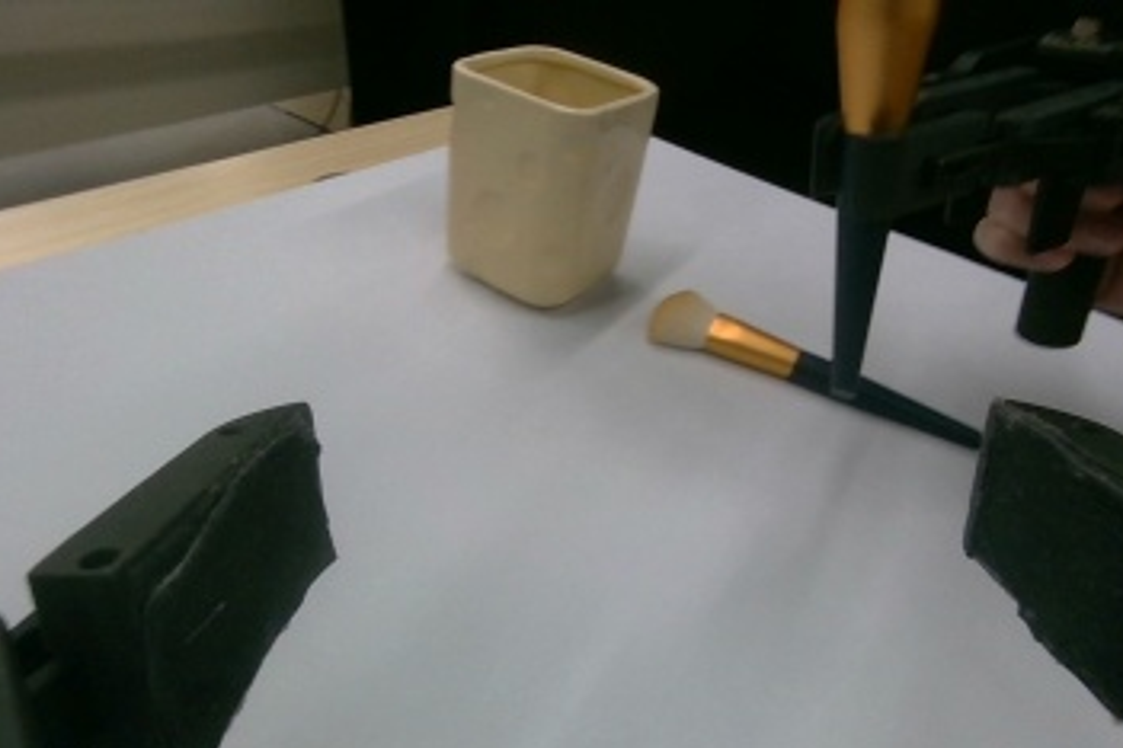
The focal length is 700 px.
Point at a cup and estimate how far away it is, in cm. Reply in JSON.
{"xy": [548, 167], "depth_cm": 31.2}
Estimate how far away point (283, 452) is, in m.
0.081
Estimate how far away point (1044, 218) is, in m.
0.213
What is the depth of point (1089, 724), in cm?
23.2
